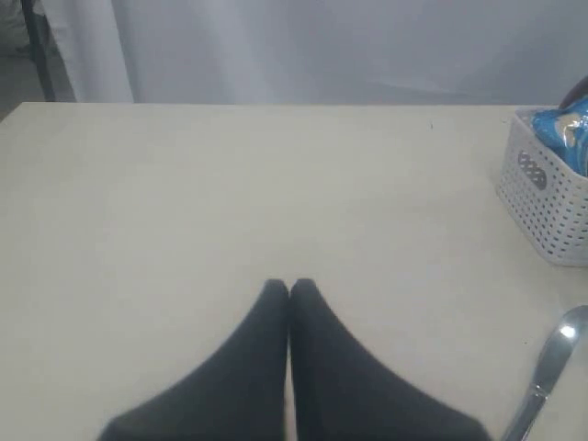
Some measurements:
In this picture, how far from the camera is the surface at 333,244 (cm)? -> 42.8 centimetres
In this picture, how far from the camera is the surface at 284,57 (cm)? -> 76.6 centimetres
In this picture, how far from the camera is the surface at 487,220 (cm)? -> 46.4 centimetres
In this picture, how far from the camera is the surface at 563,373 (cm)? -> 31.6 centimetres
In this picture, how far from the camera is the surface at 409,44 (cm)? -> 76.1 centimetres
